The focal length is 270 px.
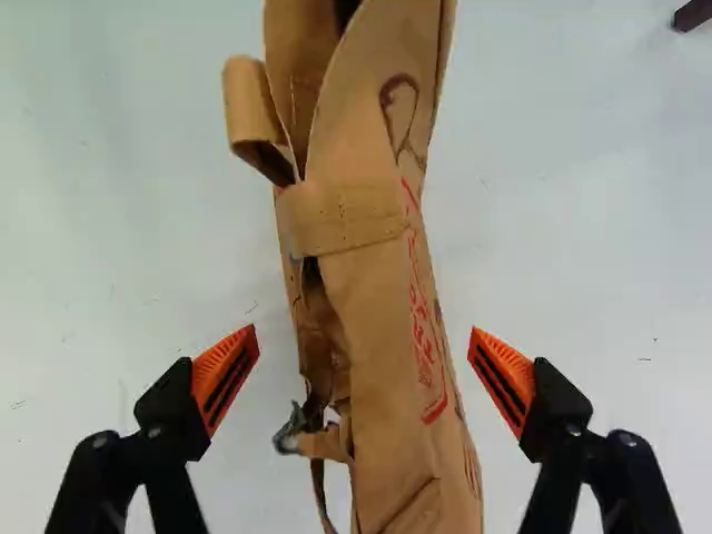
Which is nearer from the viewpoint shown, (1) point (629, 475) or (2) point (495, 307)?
(1) point (629, 475)

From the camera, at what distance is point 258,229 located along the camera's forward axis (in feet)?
1.124

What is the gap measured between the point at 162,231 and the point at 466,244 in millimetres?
402

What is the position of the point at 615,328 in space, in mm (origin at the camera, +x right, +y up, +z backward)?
(416, -84, -434)

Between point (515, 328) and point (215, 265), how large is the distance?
0.434m

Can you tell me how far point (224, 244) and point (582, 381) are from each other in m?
0.579

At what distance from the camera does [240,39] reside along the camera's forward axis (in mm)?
333

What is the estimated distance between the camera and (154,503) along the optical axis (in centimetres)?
8.1

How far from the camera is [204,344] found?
336 millimetres

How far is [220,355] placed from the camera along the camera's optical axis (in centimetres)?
14.1

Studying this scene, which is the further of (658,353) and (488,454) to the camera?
(658,353)

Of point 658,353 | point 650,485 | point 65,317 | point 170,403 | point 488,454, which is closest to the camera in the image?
point 650,485

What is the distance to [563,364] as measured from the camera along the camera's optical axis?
42.0 centimetres

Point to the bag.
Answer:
(384, 323)

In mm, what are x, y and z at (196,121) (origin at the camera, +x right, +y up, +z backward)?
(-211, 195, -328)

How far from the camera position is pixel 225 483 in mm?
343

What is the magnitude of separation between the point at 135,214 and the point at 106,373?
0.198m

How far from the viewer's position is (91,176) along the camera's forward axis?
1.021 feet
